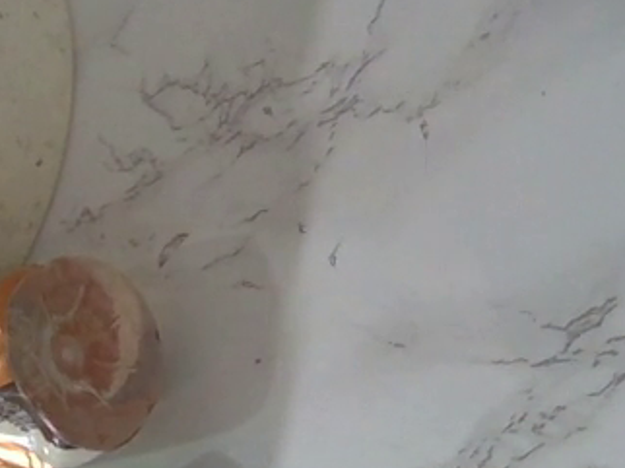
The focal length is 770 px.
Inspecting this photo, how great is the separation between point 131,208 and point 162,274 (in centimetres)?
2.8

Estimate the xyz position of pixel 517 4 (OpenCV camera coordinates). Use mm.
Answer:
(55, -62, 208)

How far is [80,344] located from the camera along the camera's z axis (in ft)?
0.669

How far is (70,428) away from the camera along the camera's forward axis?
0.194 m

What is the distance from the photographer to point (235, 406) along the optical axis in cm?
22.6

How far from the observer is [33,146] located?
26.8cm

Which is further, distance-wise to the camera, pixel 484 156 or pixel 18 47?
pixel 18 47

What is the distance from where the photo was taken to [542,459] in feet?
0.596

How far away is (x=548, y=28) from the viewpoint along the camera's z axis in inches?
7.97

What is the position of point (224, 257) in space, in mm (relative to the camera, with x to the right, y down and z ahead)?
(-28, 7, 239)

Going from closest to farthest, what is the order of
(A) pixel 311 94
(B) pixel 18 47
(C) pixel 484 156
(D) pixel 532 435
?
(D) pixel 532 435, (C) pixel 484 156, (A) pixel 311 94, (B) pixel 18 47

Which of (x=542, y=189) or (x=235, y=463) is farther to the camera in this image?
(x=235, y=463)

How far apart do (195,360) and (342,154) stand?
3.08 inches

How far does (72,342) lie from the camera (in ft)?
0.664

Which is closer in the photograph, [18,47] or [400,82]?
[400,82]

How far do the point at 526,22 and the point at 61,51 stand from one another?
170 millimetres

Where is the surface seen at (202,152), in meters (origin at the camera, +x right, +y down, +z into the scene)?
(-0.036, -0.027, 0.251)

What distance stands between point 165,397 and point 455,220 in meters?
0.106

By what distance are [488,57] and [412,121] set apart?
1.04 inches

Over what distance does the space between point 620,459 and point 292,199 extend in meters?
0.114

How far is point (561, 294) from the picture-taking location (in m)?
0.187

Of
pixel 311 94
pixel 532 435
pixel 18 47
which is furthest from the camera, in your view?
pixel 18 47

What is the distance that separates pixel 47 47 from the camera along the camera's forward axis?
0.908ft
